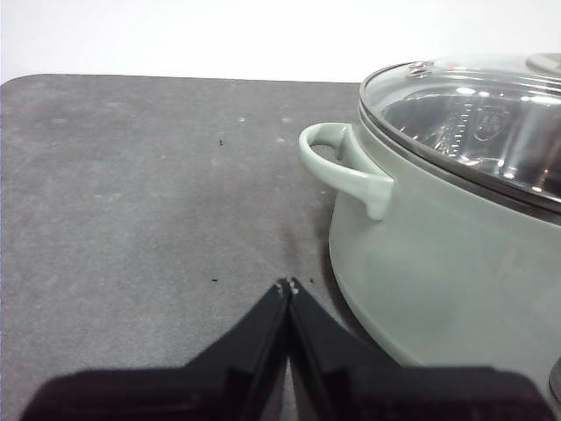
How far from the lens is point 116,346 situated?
251 millimetres

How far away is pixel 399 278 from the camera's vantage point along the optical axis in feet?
0.687

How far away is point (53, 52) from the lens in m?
0.681

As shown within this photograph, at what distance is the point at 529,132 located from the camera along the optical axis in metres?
0.337

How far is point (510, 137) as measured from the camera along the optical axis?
34.3 centimetres

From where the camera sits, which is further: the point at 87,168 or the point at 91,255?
the point at 87,168

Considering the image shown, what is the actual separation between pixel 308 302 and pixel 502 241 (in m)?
0.099

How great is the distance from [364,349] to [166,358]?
195 mm

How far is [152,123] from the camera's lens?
21.37 inches

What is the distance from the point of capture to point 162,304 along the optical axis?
0.922ft

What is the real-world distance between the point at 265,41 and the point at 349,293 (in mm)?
590

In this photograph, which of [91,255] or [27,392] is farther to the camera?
[91,255]

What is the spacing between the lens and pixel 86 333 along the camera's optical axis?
257mm

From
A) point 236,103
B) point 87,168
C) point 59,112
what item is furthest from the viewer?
point 236,103

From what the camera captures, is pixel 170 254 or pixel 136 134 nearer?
pixel 170 254

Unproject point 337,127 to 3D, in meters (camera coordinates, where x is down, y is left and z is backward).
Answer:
(-0.052, -0.031, -0.246)

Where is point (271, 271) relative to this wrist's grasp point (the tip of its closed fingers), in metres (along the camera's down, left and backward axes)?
(0.021, 0.013, -0.183)

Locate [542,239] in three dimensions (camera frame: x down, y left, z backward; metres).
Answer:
(0.011, -0.098, -0.155)

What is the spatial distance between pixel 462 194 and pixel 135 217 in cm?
28.9

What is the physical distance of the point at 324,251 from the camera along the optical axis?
0.341 meters

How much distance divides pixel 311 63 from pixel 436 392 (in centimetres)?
75.9

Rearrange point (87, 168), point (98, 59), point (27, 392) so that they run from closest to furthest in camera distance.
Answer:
point (27, 392), point (87, 168), point (98, 59)

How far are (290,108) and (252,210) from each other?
0.956ft

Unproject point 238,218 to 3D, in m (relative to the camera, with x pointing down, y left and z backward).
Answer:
(0.007, 0.045, -0.372)

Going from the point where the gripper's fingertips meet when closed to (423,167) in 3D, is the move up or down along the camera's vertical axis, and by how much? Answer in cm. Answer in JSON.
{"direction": "up", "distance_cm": 4.6}

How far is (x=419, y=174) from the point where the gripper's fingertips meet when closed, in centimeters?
8.7

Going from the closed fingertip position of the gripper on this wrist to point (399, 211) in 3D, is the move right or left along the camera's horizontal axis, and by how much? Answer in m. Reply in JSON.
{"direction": "right", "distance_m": 0.055}
